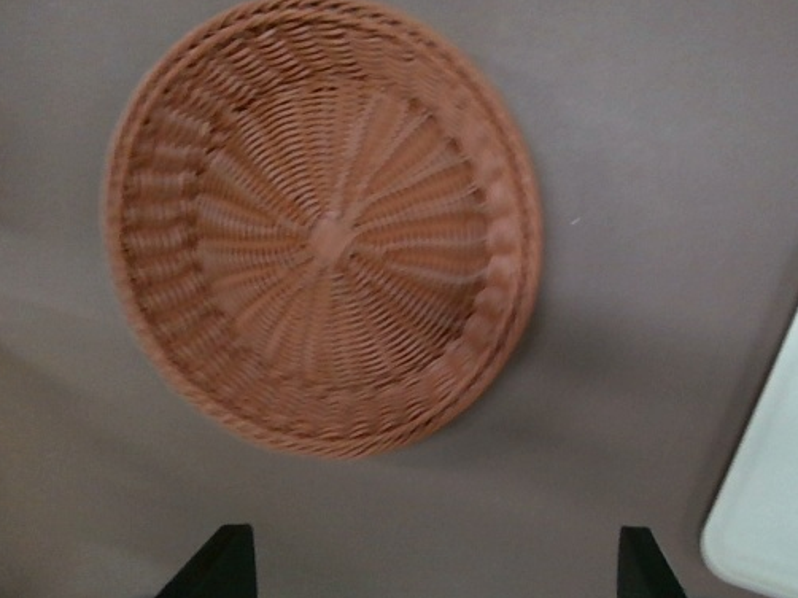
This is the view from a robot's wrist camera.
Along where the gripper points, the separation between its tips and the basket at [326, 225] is 11.3 in.
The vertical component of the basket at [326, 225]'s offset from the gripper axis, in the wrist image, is 3.3 in up.
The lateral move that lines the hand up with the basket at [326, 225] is 3.9 in to the left.
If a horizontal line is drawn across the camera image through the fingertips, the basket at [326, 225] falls above it.
